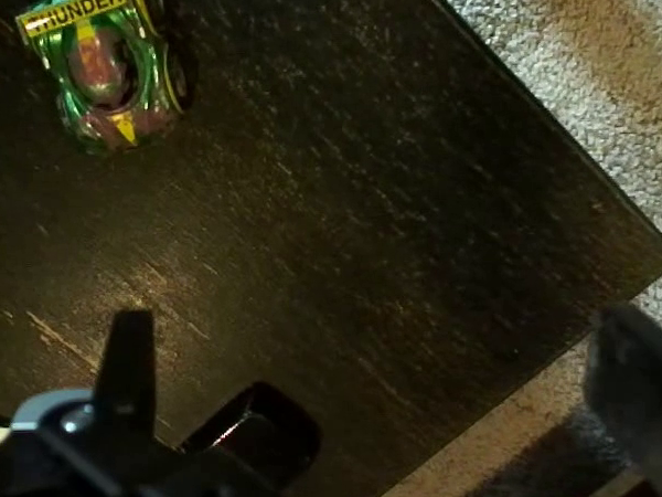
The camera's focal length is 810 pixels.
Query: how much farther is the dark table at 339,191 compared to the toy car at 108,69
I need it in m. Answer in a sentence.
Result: The dark table at 339,191 is farther by 0.077 meters.
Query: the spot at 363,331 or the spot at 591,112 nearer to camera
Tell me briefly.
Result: Closer: the spot at 363,331
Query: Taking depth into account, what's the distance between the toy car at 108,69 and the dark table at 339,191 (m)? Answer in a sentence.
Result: It's about 0.135 meters.
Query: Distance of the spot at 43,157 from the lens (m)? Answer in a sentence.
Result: I'd say 0.399 meters.
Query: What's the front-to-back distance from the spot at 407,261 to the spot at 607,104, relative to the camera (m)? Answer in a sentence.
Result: It's 0.444 meters farther away.
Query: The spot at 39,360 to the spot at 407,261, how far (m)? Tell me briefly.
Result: 0.213 meters
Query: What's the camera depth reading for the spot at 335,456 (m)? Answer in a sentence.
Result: It's about 0.479 meters away.
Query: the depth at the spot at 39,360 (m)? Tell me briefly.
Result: Maybe 0.444 meters.
